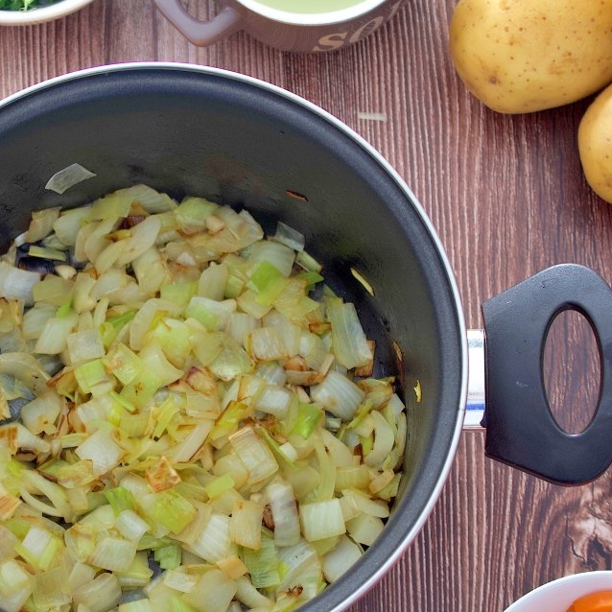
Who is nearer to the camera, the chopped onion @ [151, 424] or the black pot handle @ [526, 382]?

the black pot handle

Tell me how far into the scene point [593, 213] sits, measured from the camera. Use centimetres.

around 61.9cm

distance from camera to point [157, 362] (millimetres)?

around 578mm

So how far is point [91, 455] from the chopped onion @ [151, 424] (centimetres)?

around 2.9cm

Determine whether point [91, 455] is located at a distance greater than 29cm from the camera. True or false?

true

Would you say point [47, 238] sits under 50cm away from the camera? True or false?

false

